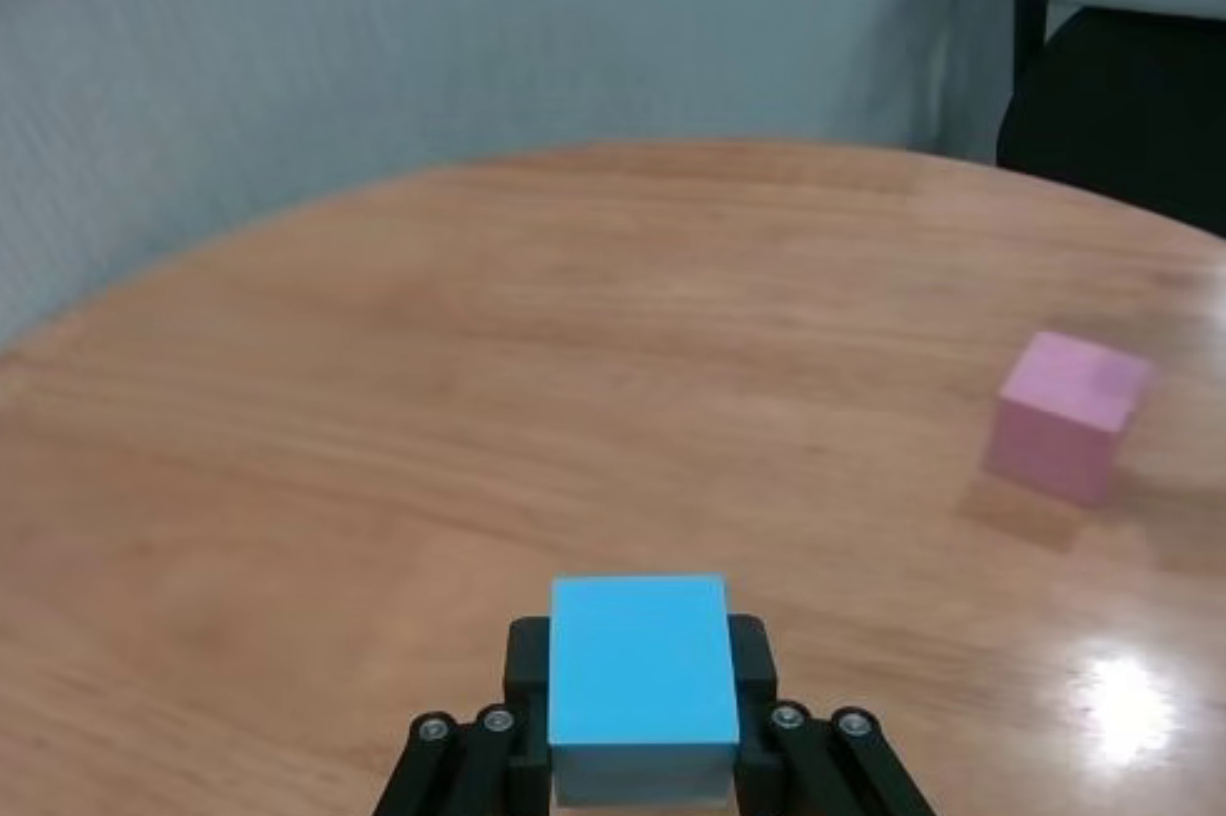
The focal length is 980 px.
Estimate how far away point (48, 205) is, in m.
0.404
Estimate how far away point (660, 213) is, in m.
0.399
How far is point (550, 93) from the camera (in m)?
0.640
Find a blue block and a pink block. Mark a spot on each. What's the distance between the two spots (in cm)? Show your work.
Blue block: pixel (640, 645), depth ≈ 15.9 cm
Pink block: pixel (1067, 403), depth ≈ 25.2 cm
Gap in the image plane ≈ 12.3 cm
Depth gap = 25.2 - 15.9 = 9.3 cm
Distance = √(gap in the image plane² + depth gap²) = √(12.3² + 9.3²) = 15.4 cm
